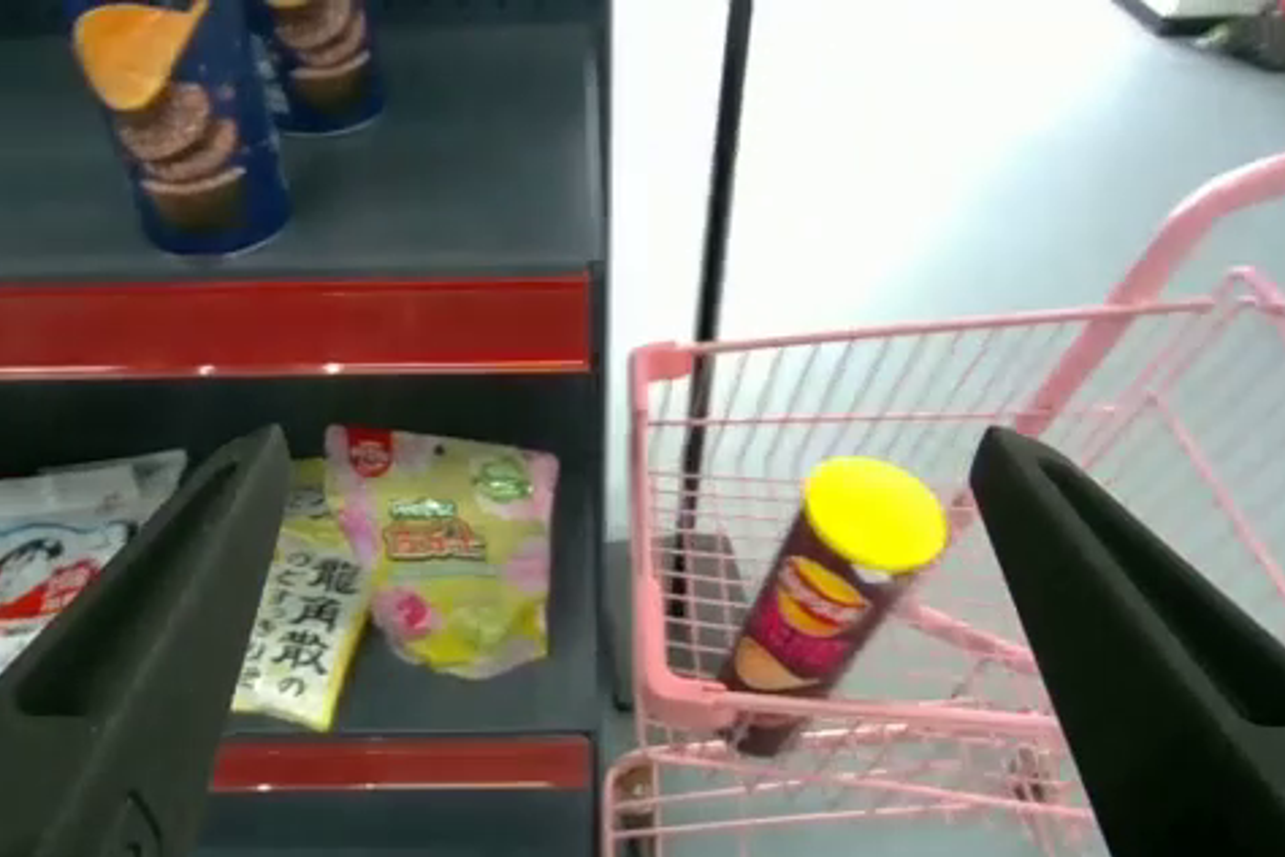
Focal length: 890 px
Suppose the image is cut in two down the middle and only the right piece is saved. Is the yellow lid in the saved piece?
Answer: Yes
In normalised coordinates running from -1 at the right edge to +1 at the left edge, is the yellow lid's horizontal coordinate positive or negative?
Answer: Negative
